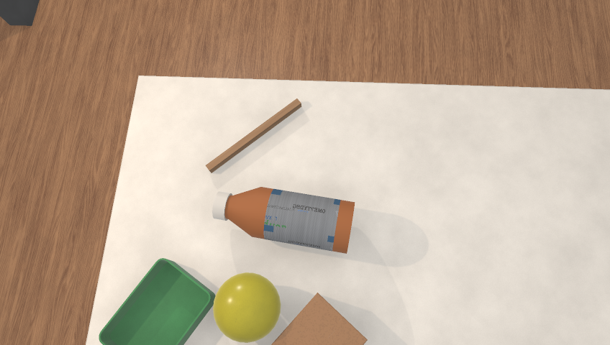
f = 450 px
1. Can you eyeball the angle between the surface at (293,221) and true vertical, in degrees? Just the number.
73
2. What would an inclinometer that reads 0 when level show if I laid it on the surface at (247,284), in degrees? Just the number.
40
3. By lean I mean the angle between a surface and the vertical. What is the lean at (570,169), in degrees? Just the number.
90
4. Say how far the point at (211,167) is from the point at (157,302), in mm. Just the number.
159
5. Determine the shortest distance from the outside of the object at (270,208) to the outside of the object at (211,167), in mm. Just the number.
38
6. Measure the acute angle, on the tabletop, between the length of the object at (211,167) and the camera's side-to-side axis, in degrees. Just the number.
38
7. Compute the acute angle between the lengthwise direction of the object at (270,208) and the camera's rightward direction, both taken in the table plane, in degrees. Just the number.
10
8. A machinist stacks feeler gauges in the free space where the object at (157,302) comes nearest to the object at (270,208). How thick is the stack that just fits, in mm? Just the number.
63
